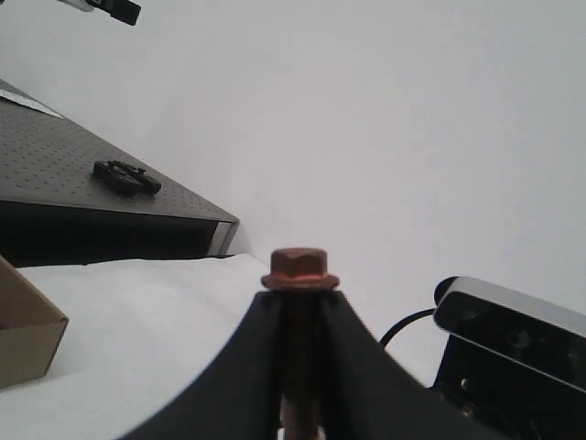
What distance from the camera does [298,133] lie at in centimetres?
86.2

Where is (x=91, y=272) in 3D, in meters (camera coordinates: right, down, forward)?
(-0.241, 0.086, 0.542)

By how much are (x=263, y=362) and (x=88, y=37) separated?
1.28 m

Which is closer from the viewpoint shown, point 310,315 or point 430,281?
point 310,315

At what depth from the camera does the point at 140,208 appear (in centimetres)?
68.6

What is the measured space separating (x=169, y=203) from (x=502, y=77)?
0.58 metres

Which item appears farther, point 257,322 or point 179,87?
point 179,87

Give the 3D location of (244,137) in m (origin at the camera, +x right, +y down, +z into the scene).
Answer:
(-0.099, -0.130, 0.921)

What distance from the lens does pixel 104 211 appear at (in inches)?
24.03

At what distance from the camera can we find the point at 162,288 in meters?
0.58

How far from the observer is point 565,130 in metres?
0.66

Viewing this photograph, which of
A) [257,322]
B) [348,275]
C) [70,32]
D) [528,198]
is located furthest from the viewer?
[70,32]

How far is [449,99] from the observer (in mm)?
740

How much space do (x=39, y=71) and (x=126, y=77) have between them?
34.6cm

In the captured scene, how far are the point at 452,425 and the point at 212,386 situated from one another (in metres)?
0.04

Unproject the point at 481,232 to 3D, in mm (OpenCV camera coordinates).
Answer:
(291, 49, 707)

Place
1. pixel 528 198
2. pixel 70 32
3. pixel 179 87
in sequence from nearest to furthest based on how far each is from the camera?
pixel 528 198
pixel 179 87
pixel 70 32

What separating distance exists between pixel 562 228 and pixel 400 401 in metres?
0.70

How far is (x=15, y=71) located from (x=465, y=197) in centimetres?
127.6

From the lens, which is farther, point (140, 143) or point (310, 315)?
point (140, 143)

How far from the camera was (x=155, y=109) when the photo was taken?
1040 millimetres

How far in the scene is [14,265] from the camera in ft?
1.74

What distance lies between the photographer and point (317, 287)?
108 millimetres
